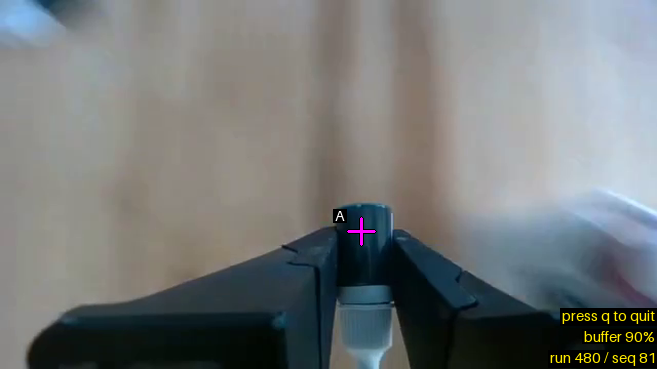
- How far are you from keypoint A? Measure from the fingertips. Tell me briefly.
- From the fingertips, the distance to keypoint A comes to 1.5 cm.
